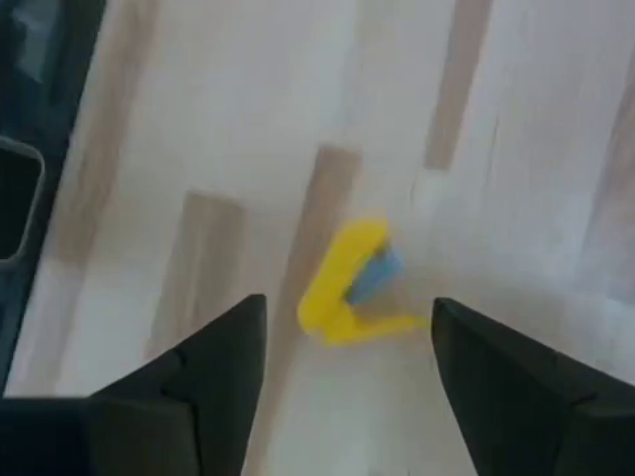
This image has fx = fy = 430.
[request] I need to know: is the stapler seen at (349, 284) nearer the camera than the surface at (113, 280) is?
[reply] yes
[request] I need to know: is the surface at (246, 300) nearer the camera than the surface at (335, 399) is?
[reply] yes
[request] I need to know: is the surface at (475, 245) nearer the camera than the surface at (89, 181) is?
[reply] yes
